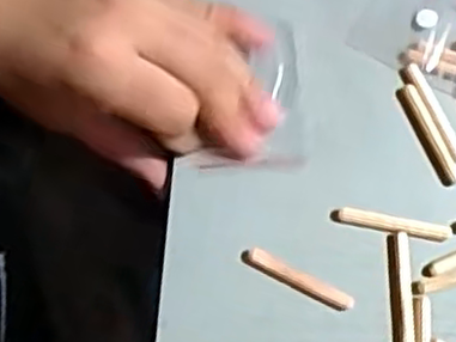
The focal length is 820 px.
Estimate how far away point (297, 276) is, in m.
0.348
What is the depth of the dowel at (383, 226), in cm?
35.8
